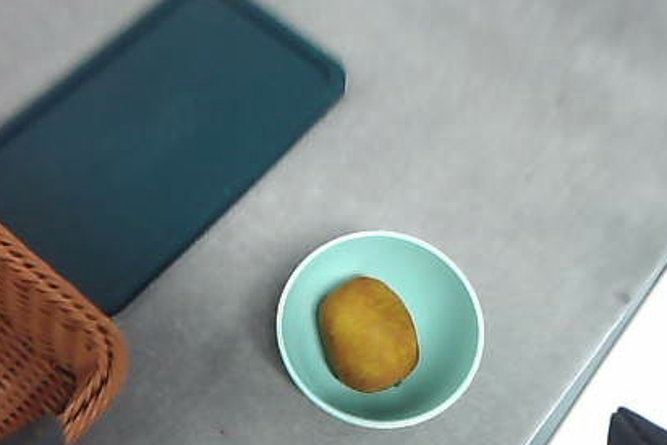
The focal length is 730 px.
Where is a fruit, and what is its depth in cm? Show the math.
Location: (368, 334)
Endpoints: (346, 281), (388, 385)
Size in the image = sqrt((388 - 346)^2 + (385 - 281)^2) = 112 px
Actual size ≈ 6.8 cm
Depth = focal length * actual size / size in the image = 730 * 6.8 / 112 = 44.3 cm
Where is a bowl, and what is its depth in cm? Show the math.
Location: (433, 287)
Endpoints: (277, 330), (483, 330)
Size in the image = 483 - 277 = 206 px
Actual size ≈ 12.1 cm
Depth = focal length * actual size / size in the image = 730 * 12.1 / 206 = 42.9 cm
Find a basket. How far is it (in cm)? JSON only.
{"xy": [0, 347], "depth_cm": 45.3}
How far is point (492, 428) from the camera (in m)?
0.459
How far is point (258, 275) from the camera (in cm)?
49.5
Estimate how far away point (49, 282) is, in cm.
41.4
